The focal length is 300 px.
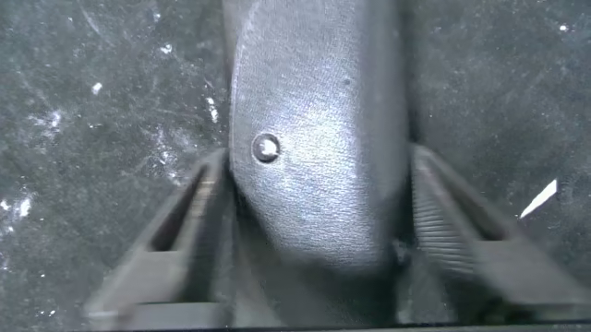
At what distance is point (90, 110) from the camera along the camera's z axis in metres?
0.139

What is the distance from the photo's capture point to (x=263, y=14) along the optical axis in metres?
0.103

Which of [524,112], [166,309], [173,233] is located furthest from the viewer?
[524,112]

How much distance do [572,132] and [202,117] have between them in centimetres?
16.2

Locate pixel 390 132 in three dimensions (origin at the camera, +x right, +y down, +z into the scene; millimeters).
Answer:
(33, -11, 98)

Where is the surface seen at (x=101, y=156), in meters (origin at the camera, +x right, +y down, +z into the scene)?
(-0.088, -0.004, 0.138)

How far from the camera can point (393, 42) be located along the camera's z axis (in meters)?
0.101

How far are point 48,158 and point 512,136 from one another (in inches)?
8.32

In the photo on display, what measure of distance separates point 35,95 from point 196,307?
0.144 meters

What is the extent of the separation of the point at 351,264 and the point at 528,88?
0.113m

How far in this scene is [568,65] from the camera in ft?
0.422

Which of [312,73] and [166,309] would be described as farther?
[312,73]

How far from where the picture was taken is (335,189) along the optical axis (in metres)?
0.095

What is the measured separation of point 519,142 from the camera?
0.421 feet

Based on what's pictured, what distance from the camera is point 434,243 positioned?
87mm

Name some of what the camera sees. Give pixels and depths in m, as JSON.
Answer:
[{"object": "black leather-like pouch", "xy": [314, 110], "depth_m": 0.097}]

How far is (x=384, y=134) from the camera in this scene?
9.7cm

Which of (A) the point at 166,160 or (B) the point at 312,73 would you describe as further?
(A) the point at 166,160
